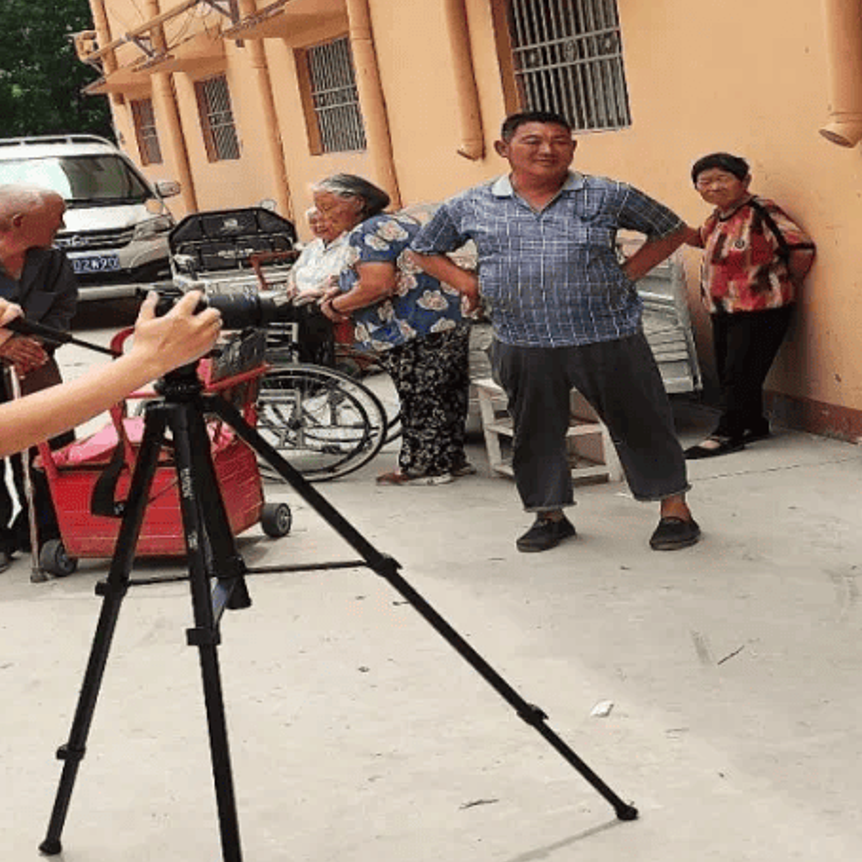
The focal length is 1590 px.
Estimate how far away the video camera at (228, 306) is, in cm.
337.7
